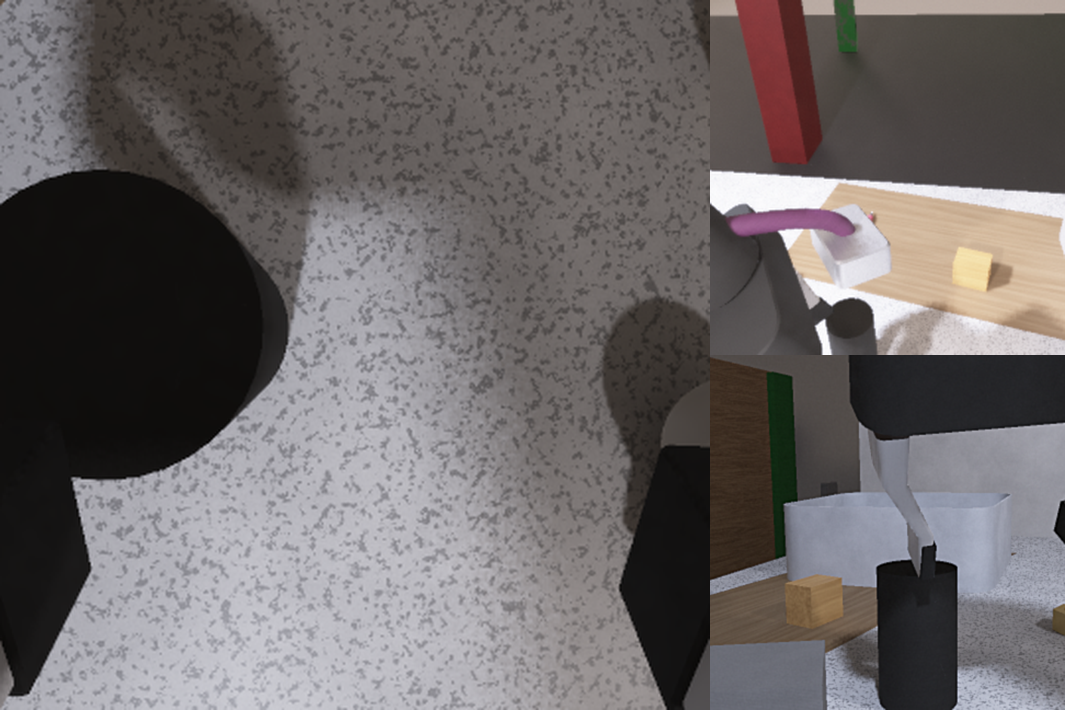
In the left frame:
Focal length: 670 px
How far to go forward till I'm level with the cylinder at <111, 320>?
1.8 cm.
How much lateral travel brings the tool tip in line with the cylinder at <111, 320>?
Left: 3.6 cm.
